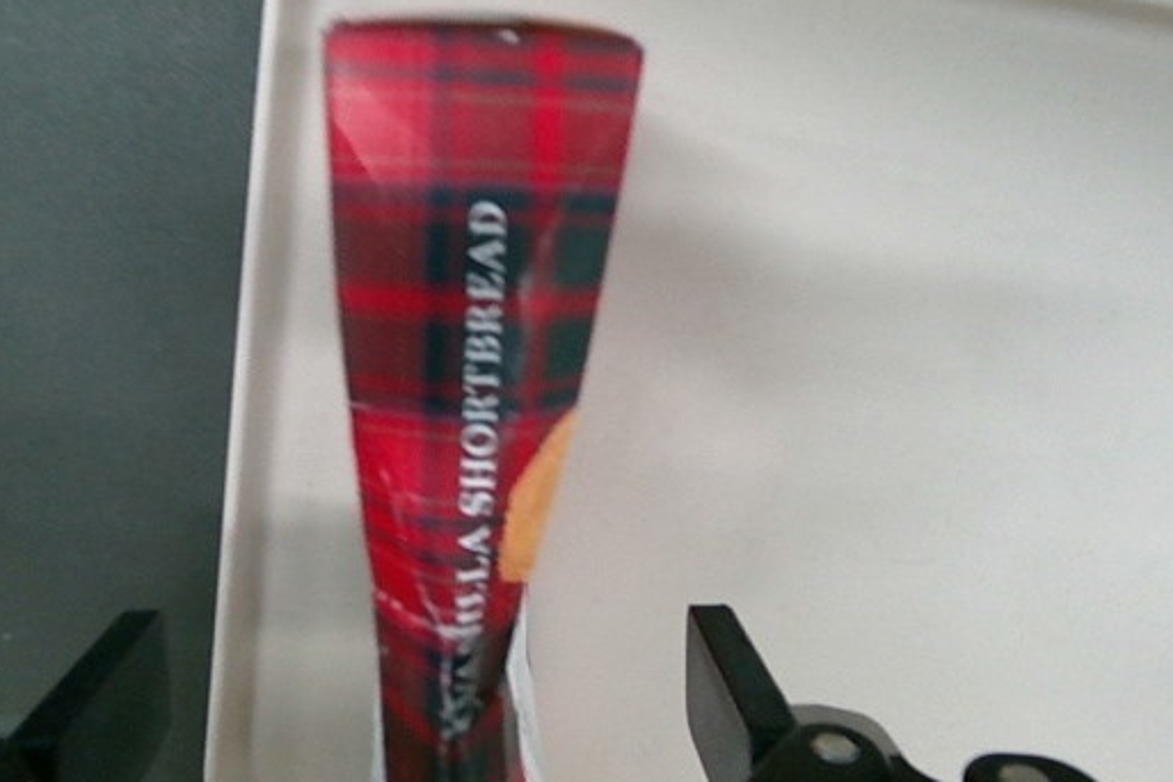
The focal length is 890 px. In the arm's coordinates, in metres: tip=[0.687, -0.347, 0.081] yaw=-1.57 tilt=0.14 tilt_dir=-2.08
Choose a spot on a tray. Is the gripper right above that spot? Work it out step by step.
Tray: at (899, 394)
Spot straight below the gripper: (421, 615)
Error right in the image: about 0.137 m
Error up in the image: about 0.014 m
Image right, in the arm's axes = (cos(yaw), sin(yaw)) = (cos(-1.57), sin(-1.57)) = (0.001, -1.000)
Image up, in the arm's axes = (-sin(yaw), cos(yaw)) = (1.000, 0.001)
Move = error right * image right + error up * image up = 0.137 * (0.001, -1.000) + 0.014 * (1.000, 0.001) = (0.014, -0.137) m
Target = tip + move = (0.687, -0.347) + (0.014, -0.137) = (0.701, -0.484) m
Distance to move = sqrt(0.014^2 + (-0.137)^2) = 0.138 m
Lined up (within 0.02 m)? 0.138 >= 0.02, so no
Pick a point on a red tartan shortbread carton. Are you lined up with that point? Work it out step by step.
Red tartan shortbread carton: at (476, 136)
Spot straight below the gripper: (421, 615)
Error right in the image: about 0.007 m
Error up in the image: about 0.087 m
Image right, in the arm's axes = (cos(yaw), sin(yaw)) = (cos(-1.57), sin(-1.57)) = (0.001, -1.000)
Image up, in the arm's axes = (-sin(yaw), cos(yaw)) = (1.000, 0.001)
Move = error right * image right + error up * image up = 0.007 * (0.001, -1.000) + 0.087 * (1.000, 0.001) = (0.087, -0.007) m
Target = tip + move = (0.687, -0.347) + (0.087, -0.007) = (0.774, -0.354) m
Distance to move = sqrt(0.087^2 + (-0.007)^2) = 0.087 m
Lined up (within 0.02 m)? 0.087 >= 0.02, so no
